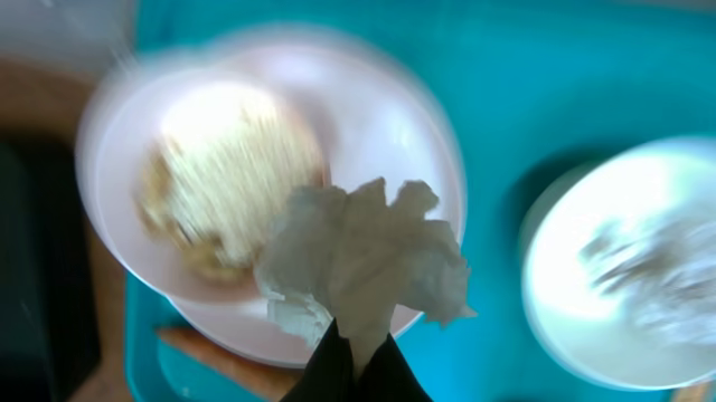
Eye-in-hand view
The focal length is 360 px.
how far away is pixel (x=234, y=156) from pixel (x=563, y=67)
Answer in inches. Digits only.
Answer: 7.1
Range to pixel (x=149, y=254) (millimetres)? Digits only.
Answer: 186
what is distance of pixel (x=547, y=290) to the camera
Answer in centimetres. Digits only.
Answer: 18.2
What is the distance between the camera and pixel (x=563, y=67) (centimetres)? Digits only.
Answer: 19.1
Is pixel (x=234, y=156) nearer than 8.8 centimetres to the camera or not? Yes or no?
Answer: No.
